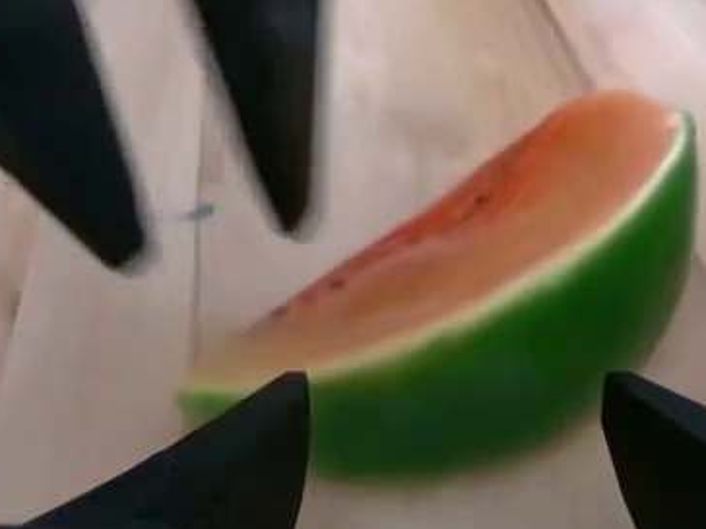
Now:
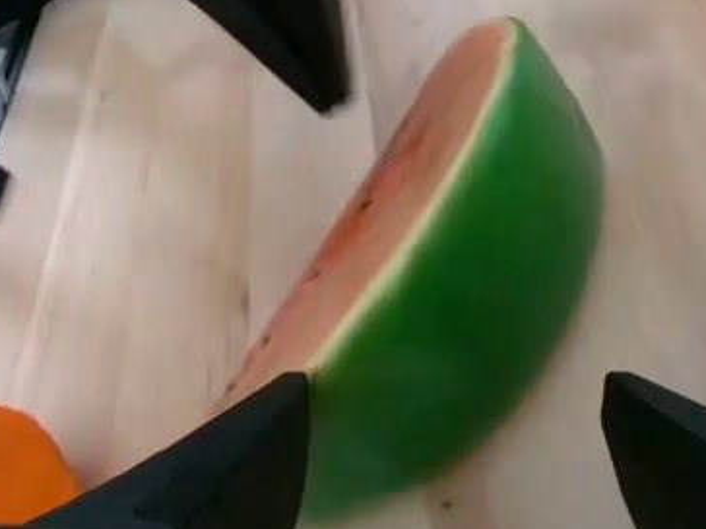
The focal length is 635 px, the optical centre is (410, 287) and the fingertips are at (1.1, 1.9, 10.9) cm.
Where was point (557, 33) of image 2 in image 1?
[389, 120]
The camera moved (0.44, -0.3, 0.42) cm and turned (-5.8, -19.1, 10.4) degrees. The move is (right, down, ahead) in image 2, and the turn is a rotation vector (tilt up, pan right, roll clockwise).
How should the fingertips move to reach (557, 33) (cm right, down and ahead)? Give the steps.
Match in image 1: (389, 120)
Lens distortion: small, but the shift is too small to rely on once the turn is undone
Depth by eye ≈ 19.5 cm
Right of the camera = (x − centre x) × depth / focal length = (557 − 410) × 19.5 / 635 = 4.5 cm
Down from the camera = (y − centre y) × depth / focal length = (33 − 287) × 19.5 / 635 = -7.8 cm
Offset = (right, down, depth) − fingertips = (4.5, -7.8, 19.5) − (1.1, 1.9, 10.9) = (3.4, -9.7, 8.6) cm
Is that point where the fingertips would close? no
